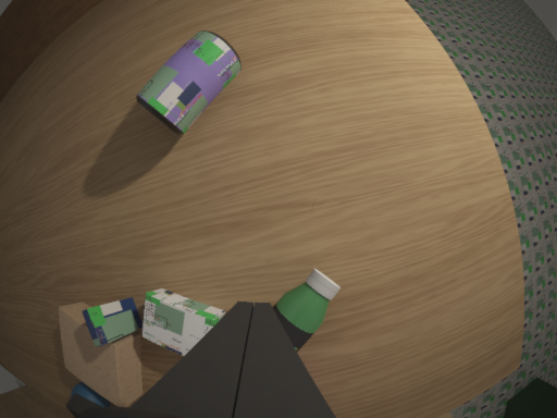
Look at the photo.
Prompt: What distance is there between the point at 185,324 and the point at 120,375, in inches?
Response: 5.0 inches

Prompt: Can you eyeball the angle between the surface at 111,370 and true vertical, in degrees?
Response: 89°

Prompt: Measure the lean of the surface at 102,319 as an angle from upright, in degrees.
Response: 0°

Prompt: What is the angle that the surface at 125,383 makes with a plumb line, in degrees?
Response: 0°

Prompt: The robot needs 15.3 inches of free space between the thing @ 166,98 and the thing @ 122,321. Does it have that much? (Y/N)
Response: N

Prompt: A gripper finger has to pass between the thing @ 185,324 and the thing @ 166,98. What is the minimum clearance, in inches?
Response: 6.8 inches

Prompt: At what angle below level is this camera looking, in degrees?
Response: 80°

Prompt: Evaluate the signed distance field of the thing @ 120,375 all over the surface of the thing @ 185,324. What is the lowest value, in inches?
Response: 1.2 inches

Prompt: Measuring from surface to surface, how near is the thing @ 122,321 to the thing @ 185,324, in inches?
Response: 0.8 inches

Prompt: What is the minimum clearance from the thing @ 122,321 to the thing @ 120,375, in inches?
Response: 0.2 inches

